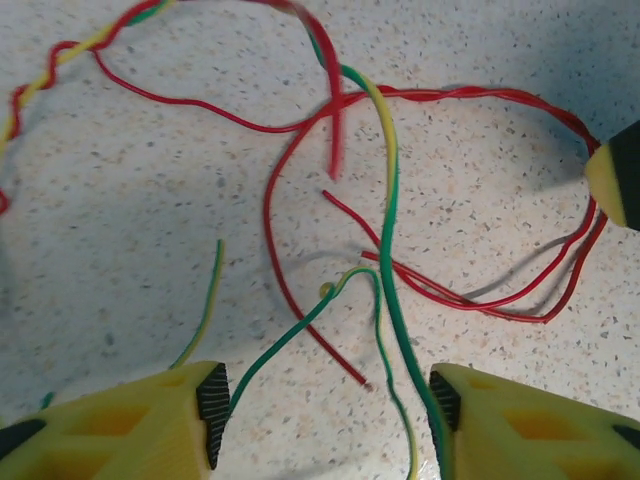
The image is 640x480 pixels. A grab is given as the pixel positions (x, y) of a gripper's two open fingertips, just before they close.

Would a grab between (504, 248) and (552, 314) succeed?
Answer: Yes

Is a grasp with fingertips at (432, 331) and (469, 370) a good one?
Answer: No

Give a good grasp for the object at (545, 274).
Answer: [[513, 255], [546, 303]]

